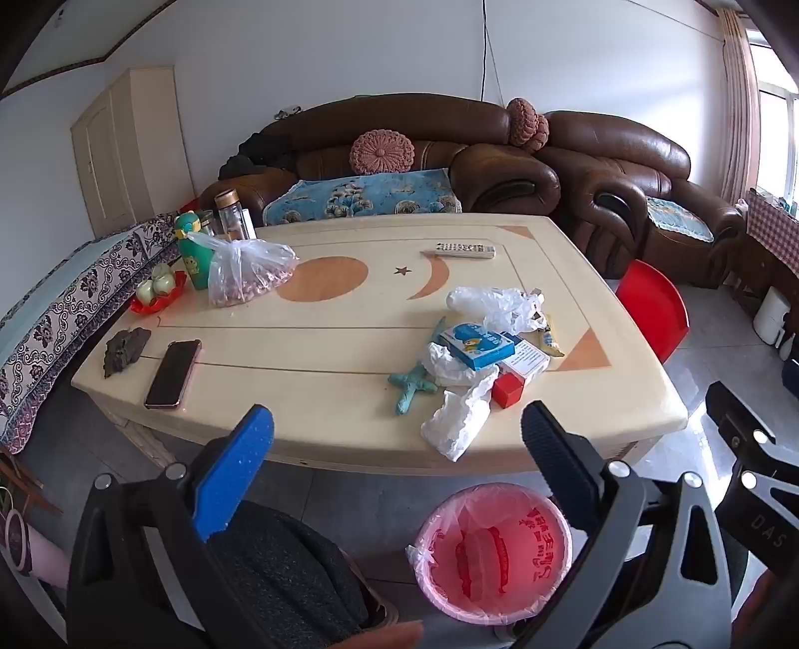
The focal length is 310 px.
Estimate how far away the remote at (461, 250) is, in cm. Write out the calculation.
Real size ≈ 14.3 cm
Opposite edges: (434, 249), (495, 252)
Size in pixels = √((495 - 434)² + (252 - 249)²) = 61 px
Distance = focal length × real size / size in pixels = 310 × 14.3 / 61 = 72.7 cm
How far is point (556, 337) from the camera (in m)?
0.46
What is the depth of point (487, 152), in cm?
130.4
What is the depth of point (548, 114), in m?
1.55
